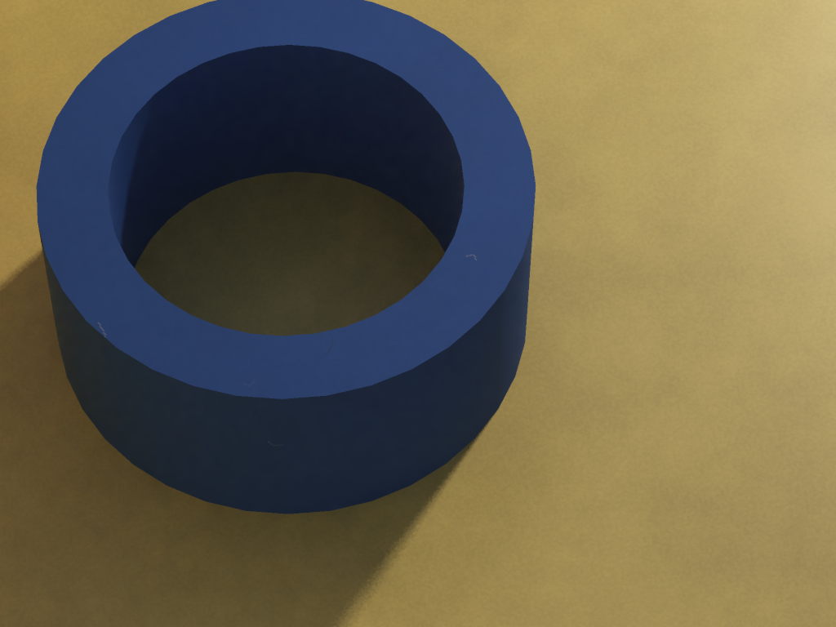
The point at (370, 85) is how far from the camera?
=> approximately 67.7 cm
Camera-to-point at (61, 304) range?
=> approximately 64.6 cm
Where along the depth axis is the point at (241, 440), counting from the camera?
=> approximately 63.7 cm
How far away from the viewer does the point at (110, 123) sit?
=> approximately 66.0 cm
